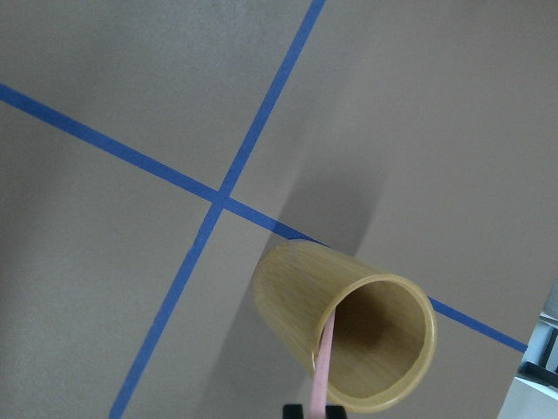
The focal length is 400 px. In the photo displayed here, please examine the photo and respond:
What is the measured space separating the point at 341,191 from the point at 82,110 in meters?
0.215

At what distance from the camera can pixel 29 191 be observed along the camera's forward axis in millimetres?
274

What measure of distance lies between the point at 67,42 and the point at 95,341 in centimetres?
21.3

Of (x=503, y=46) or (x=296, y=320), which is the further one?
(x=503, y=46)

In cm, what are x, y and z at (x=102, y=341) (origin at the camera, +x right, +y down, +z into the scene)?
(-13.2, 9.9, 30.0)

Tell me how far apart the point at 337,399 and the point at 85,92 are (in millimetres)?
259

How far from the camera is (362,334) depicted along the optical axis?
0.304 metres

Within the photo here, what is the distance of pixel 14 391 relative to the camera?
0.282 m

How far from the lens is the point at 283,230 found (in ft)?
1.128

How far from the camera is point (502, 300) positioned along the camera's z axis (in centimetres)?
44.4

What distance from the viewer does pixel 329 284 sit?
0.245m

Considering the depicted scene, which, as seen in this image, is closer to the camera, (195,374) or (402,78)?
(195,374)

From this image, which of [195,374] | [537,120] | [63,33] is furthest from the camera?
[537,120]

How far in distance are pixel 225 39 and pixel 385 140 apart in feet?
0.545

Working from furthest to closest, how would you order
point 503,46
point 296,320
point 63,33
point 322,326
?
1. point 503,46
2. point 63,33
3. point 296,320
4. point 322,326

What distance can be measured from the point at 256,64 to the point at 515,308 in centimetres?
38.6

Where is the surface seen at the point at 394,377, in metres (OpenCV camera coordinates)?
(0.073, 0.107, 0.256)

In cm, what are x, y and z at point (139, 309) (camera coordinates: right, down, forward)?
(-10.7, 7.7, 30.7)

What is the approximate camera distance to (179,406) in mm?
325

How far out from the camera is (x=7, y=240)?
272 mm

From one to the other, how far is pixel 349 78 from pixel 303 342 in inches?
9.03

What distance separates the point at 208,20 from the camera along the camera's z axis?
0.305 m

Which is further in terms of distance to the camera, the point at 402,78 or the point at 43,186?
the point at 402,78
